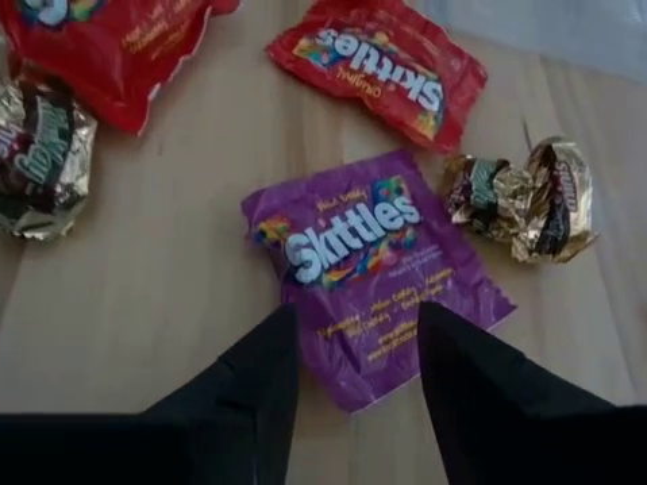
Which is farther from the spot the photo was taken from, the surface at column 334, row 346 or the surface at column 496, row 56? Answer: the surface at column 496, row 56
Say the depth of the surface at column 143, row 118. Give it in cm. Answer: approximately 13.6 cm
depth check: the surface at column 118, row 253 beyond the surface at column 481, row 339? Answer: yes
Range to the surface at column 96, row 191? Give it in cm. Answer: approximately 12.8 cm
Tell me how far into the scene the surface at column 54, row 310 sits, measured from the camera. Give it in cm. Answer: approximately 11.1 cm
